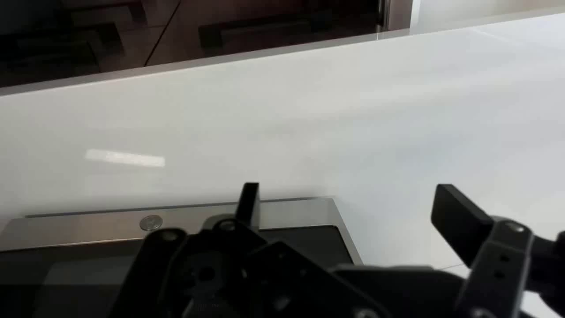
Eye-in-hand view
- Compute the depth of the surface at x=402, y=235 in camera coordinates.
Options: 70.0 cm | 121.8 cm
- 70.0 cm
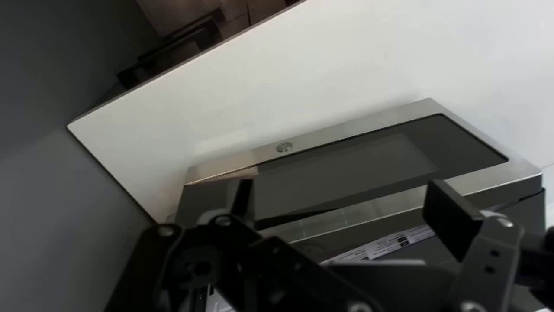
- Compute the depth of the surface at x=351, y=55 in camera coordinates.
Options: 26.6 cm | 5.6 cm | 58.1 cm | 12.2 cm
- 58.1 cm
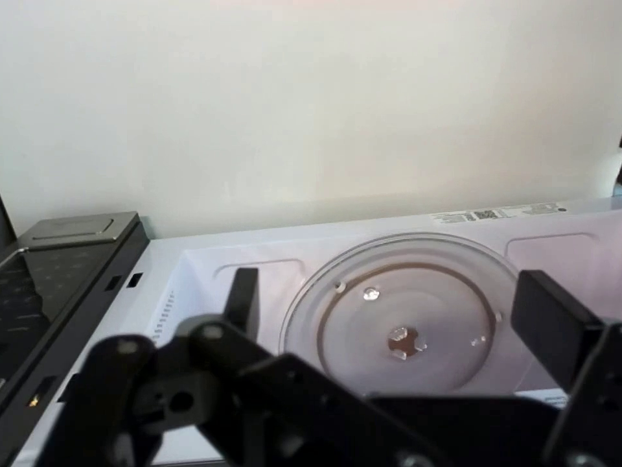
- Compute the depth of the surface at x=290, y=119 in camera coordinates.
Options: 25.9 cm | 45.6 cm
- 45.6 cm
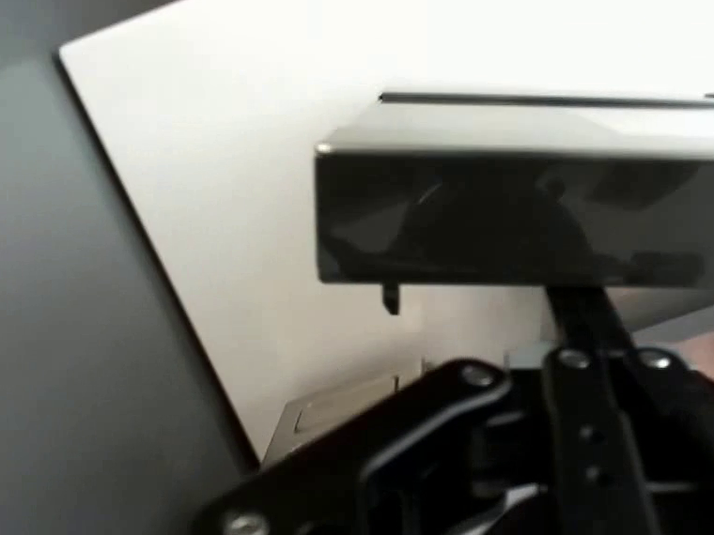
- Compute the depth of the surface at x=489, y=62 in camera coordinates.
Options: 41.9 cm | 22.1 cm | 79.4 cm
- 41.9 cm
